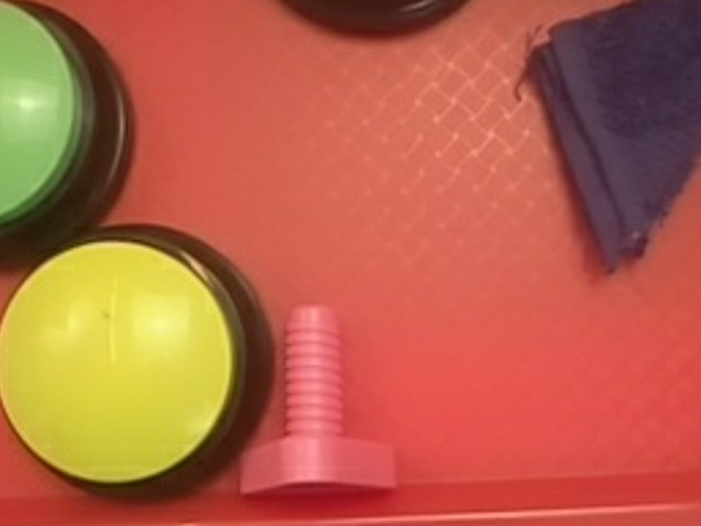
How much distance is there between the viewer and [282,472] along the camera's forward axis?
25.5 centimetres

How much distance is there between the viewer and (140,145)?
0.301 metres

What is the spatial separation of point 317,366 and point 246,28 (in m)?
0.115

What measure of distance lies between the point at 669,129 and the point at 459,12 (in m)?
0.078

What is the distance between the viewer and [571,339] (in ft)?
0.942

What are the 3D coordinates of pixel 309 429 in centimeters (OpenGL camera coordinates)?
(-1.2, -4.9, -26.7)

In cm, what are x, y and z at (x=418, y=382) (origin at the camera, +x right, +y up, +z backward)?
(2.2, -3.8, -28.7)

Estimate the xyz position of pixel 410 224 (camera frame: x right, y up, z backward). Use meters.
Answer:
(0.019, 0.012, -0.294)

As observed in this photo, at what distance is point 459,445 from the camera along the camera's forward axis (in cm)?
28.4

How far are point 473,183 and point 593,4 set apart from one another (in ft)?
0.239

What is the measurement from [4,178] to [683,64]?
0.209 metres

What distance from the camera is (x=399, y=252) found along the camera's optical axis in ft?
0.960

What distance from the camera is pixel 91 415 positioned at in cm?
25.9

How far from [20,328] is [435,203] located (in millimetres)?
132

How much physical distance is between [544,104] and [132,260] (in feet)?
0.453

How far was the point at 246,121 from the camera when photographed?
0.985 ft

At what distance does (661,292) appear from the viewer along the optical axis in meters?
0.288

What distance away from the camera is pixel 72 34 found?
0.934ft
